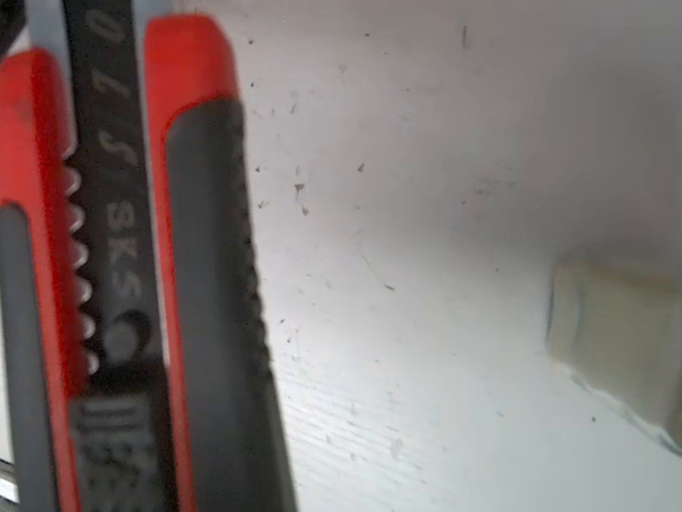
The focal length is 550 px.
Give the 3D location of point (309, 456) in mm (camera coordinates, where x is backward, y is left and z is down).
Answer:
(-246, 16, 82)

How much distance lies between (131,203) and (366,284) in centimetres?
18.4

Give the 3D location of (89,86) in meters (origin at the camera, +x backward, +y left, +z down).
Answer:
(-0.059, 0.029, -0.019)

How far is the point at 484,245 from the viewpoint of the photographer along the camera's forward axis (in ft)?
0.79

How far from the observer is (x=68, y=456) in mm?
57

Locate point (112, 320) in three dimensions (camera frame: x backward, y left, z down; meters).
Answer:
(-0.060, 0.026, 0.007)

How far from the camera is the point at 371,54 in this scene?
0.763 ft

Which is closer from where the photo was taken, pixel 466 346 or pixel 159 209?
pixel 159 209

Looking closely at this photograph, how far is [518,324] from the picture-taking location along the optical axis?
0.24m

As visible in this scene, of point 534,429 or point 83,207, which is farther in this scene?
point 534,429

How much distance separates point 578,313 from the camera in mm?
214

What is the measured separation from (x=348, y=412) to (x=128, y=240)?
19.7cm

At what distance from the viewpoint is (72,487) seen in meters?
0.06

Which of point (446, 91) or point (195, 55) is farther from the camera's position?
point (446, 91)

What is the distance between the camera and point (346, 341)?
0.24m

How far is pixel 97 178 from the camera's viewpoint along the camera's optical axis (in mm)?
59

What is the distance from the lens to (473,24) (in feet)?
0.76

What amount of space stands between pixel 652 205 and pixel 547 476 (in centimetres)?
10.3

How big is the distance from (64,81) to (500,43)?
204mm

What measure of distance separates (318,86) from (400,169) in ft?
0.15

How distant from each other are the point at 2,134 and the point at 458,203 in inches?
7.86
